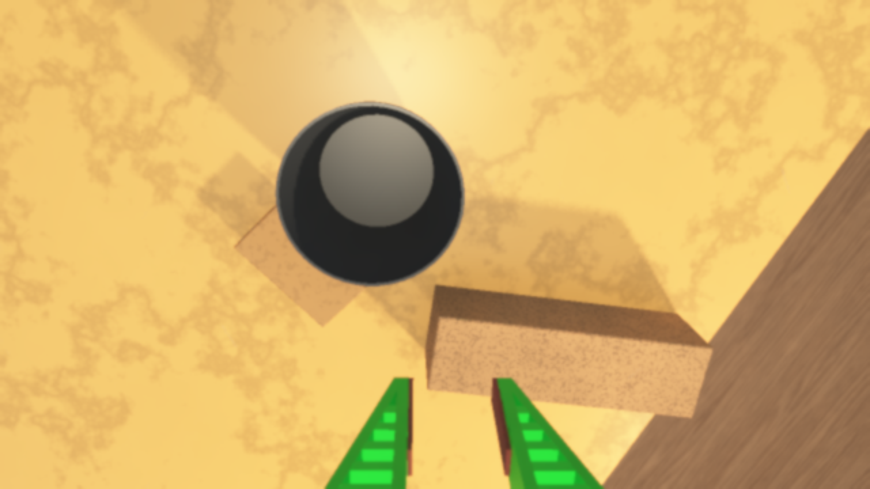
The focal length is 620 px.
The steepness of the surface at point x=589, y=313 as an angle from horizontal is 90°.
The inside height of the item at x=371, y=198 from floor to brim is 6.1 centimeters.
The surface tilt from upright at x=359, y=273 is 4°.
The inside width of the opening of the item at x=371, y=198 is 8.1 centimeters.
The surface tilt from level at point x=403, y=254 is 81°.
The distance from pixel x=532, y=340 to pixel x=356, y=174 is 12.8 centimeters.
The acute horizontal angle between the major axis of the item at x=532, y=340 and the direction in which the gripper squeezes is 7°.
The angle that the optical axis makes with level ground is 72°.
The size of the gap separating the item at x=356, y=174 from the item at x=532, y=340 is 3.4 centimeters.
